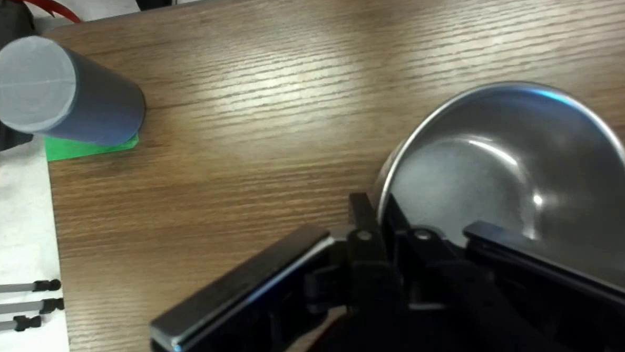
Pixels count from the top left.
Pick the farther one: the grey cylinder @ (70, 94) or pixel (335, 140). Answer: Pixel (335, 140)
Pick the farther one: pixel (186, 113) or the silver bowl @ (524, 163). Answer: Pixel (186, 113)
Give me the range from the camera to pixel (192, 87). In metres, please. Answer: 0.231 metres
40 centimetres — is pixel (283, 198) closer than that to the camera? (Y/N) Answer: Y
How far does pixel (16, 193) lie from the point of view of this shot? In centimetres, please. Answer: 96.1 centimetres
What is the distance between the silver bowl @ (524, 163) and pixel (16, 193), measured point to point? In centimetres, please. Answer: 114.4 centimetres
